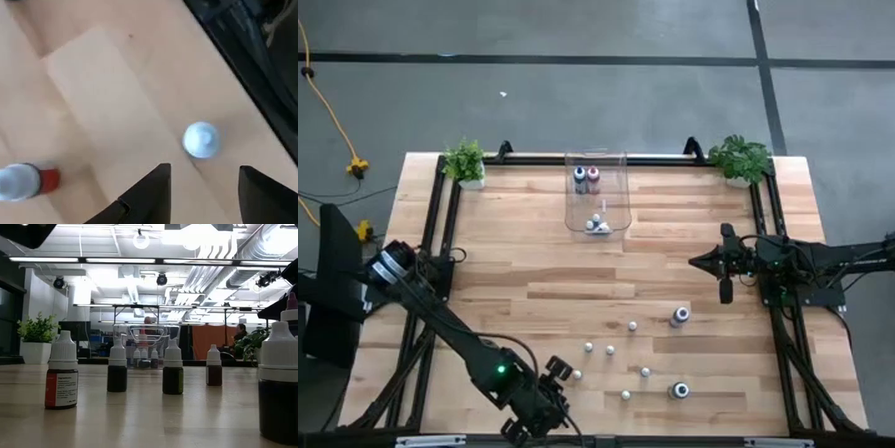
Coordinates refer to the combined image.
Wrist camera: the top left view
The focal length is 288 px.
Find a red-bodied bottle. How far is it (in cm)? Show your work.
Position in the image: (18, 181)
Edges: (20, 164), (24, 200)
Apparent size = sqrt((24 - 20)^2 + (200 - 164)^2) = 36 px
Real size ≈ 1.7 cm
Distance from the camera = focal length * real size / apparent size = 288 * 1.7 / 36 = 13.6 cm
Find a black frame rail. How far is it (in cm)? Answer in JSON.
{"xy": [271, 108], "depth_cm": 17.2}
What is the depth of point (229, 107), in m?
0.175
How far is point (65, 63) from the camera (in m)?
0.178
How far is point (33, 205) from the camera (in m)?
0.171
